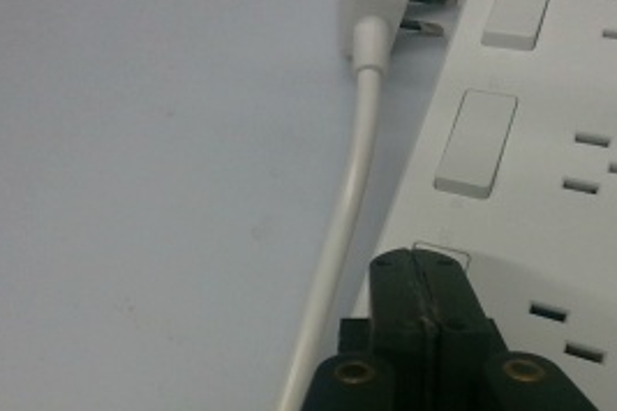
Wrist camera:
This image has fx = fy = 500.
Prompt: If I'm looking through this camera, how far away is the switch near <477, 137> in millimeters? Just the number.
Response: 127

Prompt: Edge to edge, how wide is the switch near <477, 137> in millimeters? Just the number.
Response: 13

